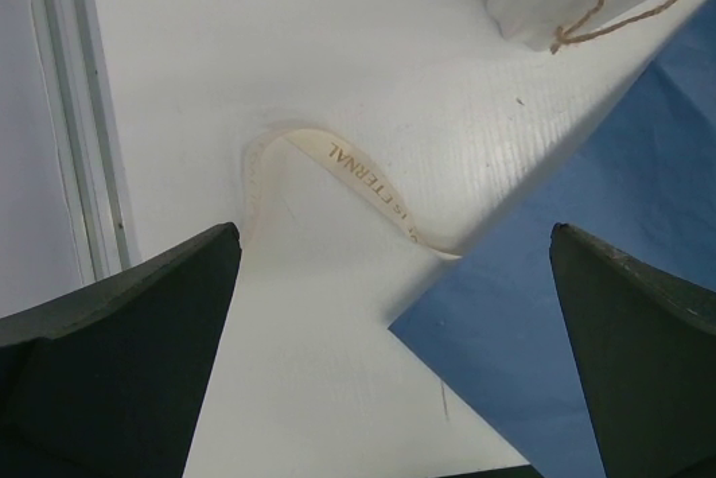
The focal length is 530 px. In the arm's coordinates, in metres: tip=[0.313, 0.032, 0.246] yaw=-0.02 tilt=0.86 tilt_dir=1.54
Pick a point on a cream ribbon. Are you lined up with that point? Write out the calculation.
Cream ribbon: at (322, 146)
Going straight down, the gripper lands at: (392, 192)
Gap right in the picture ≈ -0.050 m
Gap up in the picture ≈ 0.033 m
Picture right, in the arm's axes = (cos(yaw), sin(yaw)) = (cos(-0.02), sin(-0.02)) = (1.000, -0.020)
Picture up, in the arm's axes = (-sin(yaw), cos(yaw)) = (0.020, 1.000)
Move = gap right * picture right + gap up * picture up = -0.050 * (1.000, -0.020) + 0.033 * (0.020, 1.000) = (-0.049, 0.034) m
Target = tip + move = (0.313, 0.032) + (-0.049, 0.034) = (0.264, 0.066) m
Distance to move = sqrt((-0.049)^2 + 0.034^2) = 0.060 m
Lined up (within 0.02 m)? 0.060 >= 0.02, so no
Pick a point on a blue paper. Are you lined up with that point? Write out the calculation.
Blue paper: at (699, 177)
Going straight down, the gripper lands at: (392, 192)
Gap right in the picture ≈ 0.220 m
Gap up in the picture ≈ 0.010 m
Picture right, in the arm's axes = (cos(yaw), sin(yaw)) = (cos(-0.02), sin(-0.02)) = (1.000, -0.020)
Picture up, in the arm's axes = (-sin(yaw), cos(yaw)) = (0.020, 1.000)
Move = gap right * picture right + gap up * picture up = 0.220 * (1.000, -0.020) + 0.010 * (0.020, 1.000) = (0.220, 0.006) m
Target = tip + move = (0.313, 0.032) + (0.220, 0.006) = (0.533, 0.038) m
Distance to move = sqrt(0.220^2 + 0.006^2) = 0.220 m
Lined up (within 0.02 m)? 0.220 >= 0.02, so no
